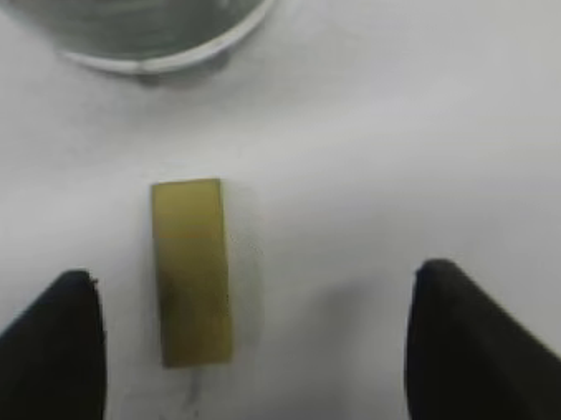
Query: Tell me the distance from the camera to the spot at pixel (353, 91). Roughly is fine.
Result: 15 centimetres
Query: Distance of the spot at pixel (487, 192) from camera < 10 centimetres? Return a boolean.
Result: False
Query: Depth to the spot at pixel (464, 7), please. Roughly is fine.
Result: 15 centimetres
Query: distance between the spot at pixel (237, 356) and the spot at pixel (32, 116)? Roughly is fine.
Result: 6 centimetres
